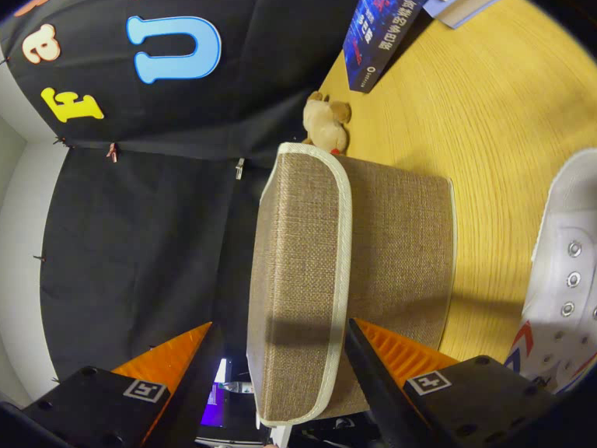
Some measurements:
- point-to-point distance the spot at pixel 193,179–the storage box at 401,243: 114 cm.
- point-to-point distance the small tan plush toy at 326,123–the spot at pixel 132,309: 116 cm.
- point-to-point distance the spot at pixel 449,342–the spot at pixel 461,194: 17 cm.
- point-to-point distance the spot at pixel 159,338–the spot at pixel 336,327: 112 cm.
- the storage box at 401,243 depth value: 20 cm.
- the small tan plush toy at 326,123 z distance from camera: 50 cm.
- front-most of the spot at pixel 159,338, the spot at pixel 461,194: The spot at pixel 461,194.
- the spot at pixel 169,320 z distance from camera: 95 cm.
